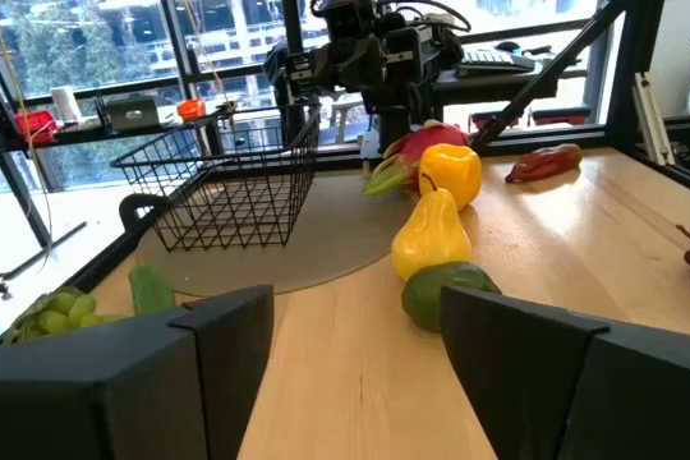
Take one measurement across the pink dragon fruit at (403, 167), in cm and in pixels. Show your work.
Actual size ≈ 15.1 cm
Edges: (373, 195), (450, 125)
Apparent size = √((450 - 373)² + (195 - 125)²) = 104 px
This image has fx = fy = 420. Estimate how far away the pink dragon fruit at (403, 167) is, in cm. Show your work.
Distance = focal length × actual size / apparent size = 420 × 15.1 / 104 = 61.0 cm
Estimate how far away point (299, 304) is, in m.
0.403
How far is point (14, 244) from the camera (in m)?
3.252
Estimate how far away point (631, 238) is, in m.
0.445
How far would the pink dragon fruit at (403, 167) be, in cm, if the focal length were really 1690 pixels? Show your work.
Distance = focal length × actual size / apparent size = 1690 × 15.1 / 104 = 245.4 cm
